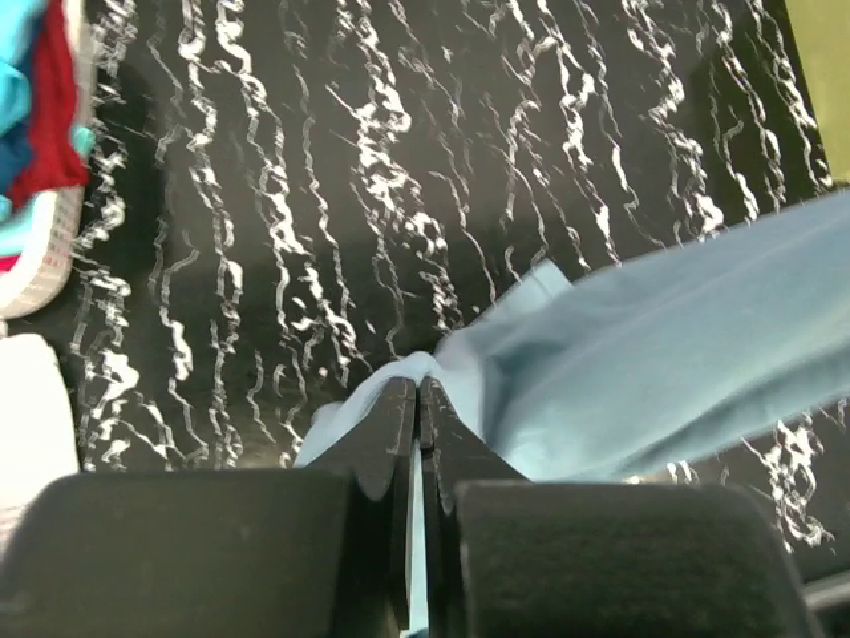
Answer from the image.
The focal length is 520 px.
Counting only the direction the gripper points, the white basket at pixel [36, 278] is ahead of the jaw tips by 19 cm.
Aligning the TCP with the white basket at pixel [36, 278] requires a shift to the left.
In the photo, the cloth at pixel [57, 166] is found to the left of the gripper.
